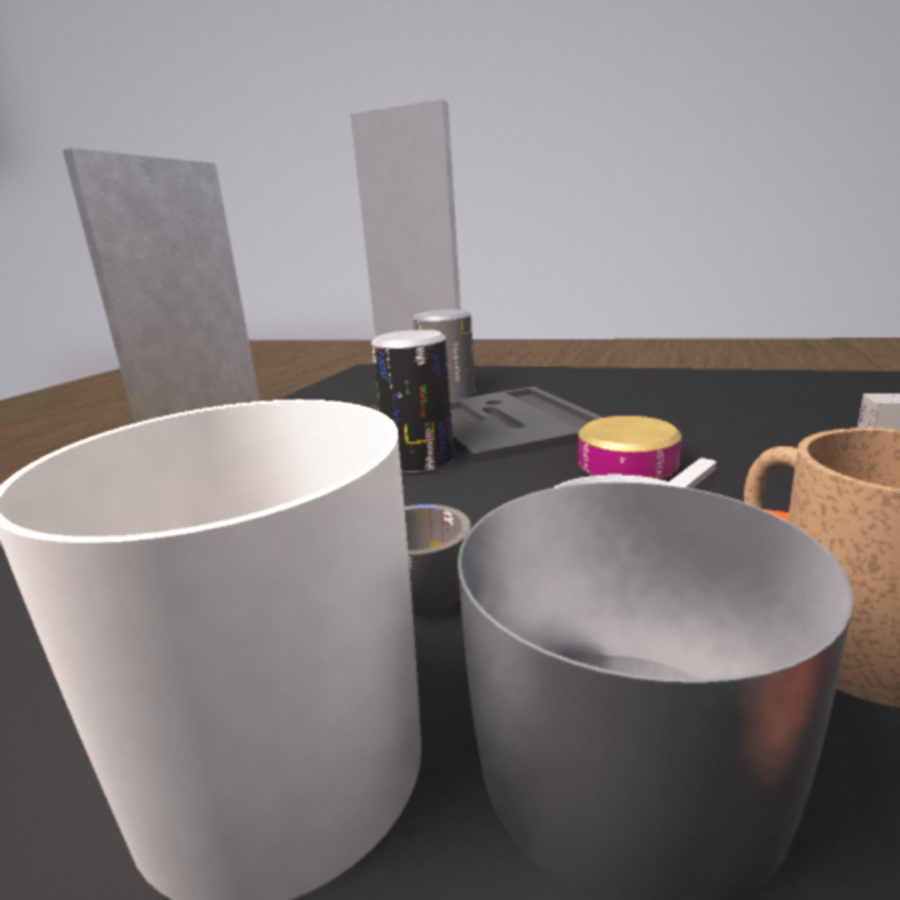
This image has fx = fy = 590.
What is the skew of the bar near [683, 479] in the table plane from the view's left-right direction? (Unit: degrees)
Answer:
47 degrees
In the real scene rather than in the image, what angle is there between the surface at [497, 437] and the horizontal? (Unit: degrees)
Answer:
0 degrees
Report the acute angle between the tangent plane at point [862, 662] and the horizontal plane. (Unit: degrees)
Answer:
89 degrees
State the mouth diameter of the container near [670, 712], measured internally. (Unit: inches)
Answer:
5 inches
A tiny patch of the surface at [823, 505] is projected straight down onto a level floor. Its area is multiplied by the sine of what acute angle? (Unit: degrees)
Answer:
0 degrees
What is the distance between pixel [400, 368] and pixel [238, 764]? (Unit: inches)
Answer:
15 inches
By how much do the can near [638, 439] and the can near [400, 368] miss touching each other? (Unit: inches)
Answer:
5 inches
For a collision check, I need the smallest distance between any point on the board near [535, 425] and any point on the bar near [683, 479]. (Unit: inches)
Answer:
4 inches
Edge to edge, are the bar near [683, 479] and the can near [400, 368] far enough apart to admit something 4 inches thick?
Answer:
yes
